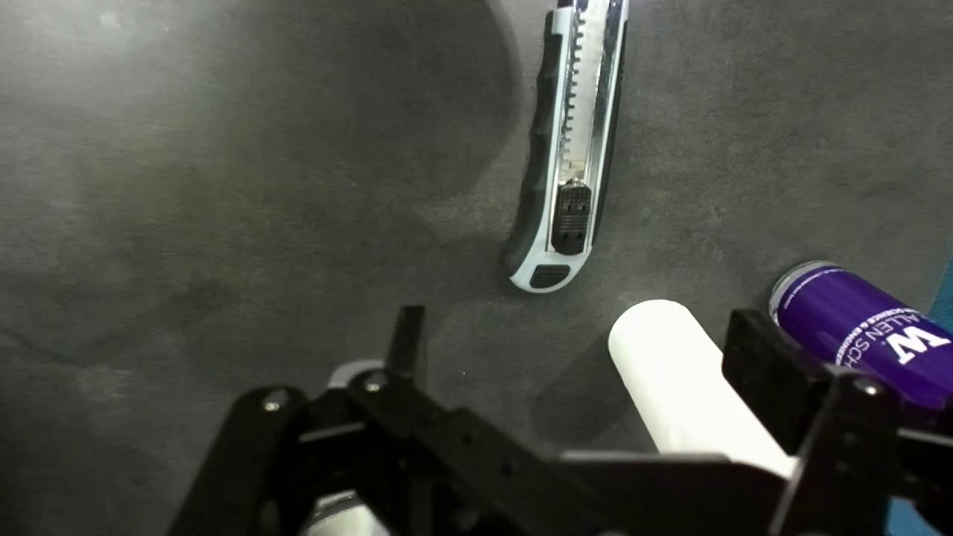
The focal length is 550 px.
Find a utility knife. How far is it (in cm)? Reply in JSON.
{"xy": [581, 71], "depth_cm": 24.2}
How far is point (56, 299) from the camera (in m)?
0.28
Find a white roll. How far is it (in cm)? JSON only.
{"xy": [700, 419], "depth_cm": 23.3}
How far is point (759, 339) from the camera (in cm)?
14.2
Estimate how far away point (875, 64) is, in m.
0.27
